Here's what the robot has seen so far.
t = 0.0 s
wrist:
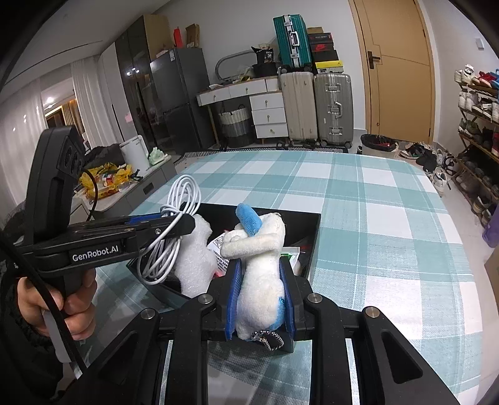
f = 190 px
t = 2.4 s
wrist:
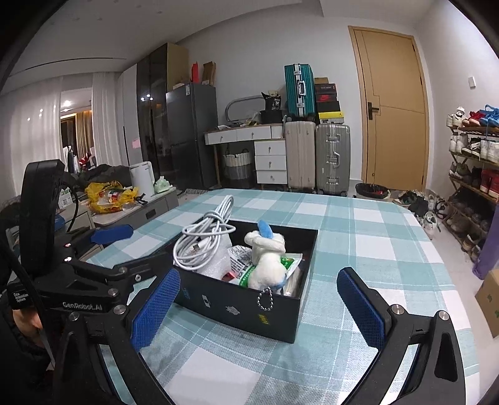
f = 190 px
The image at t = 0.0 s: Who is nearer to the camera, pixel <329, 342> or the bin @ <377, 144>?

Pixel <329, 342>, by the look of it.

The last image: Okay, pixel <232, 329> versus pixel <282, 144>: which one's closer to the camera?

Pixel <232, 329> is closer.

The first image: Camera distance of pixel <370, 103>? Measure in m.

Somewhere near 1.60m.

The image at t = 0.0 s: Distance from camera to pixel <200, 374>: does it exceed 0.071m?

Nope

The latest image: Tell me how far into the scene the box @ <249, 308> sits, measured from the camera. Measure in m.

Depth: 0.16m.

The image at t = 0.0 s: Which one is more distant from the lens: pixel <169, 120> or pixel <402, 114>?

Probably pixel <169, 120>.

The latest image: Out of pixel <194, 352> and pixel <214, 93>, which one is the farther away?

pixel <214, 93>

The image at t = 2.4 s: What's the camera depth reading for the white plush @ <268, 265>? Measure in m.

Its depth is about 0.18m.

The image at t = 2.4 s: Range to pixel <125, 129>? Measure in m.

Pixel <125, 129> sits about 2.53m away.

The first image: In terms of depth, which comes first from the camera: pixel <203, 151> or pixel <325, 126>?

Going with pixel <325, 126>.

